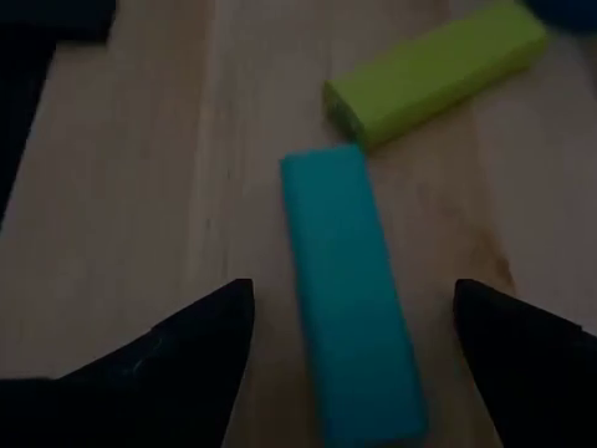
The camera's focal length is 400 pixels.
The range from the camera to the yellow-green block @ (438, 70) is 12.6 cm.
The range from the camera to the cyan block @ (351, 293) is 9.6 cm.
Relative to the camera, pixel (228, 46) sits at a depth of 15.0 cm.
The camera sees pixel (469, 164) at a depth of 12.5 cm.
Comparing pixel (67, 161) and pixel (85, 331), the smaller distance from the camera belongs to pixel (85, 331).
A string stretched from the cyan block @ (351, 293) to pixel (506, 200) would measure 6.1 cm.
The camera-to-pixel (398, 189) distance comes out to 12.3 cm.
